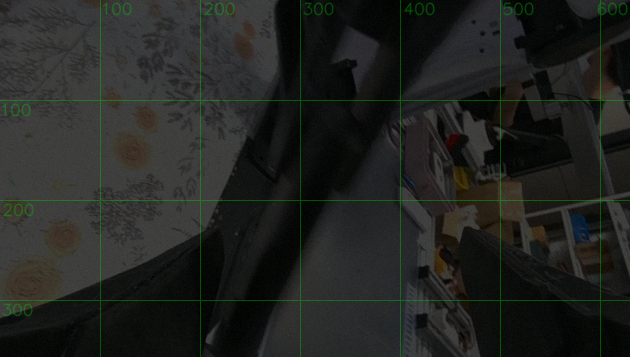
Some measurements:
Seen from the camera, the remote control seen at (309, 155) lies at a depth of 4.3 inches.
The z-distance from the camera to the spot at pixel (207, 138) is 20.3 inches.
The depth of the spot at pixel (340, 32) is 4.6 inches.
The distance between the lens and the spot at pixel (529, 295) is 3.5 inches.
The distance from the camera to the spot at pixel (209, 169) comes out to 19.8 inches.
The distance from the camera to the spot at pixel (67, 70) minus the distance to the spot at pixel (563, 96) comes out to -22.7 inches.
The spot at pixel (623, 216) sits 138.3 inches from the camera.
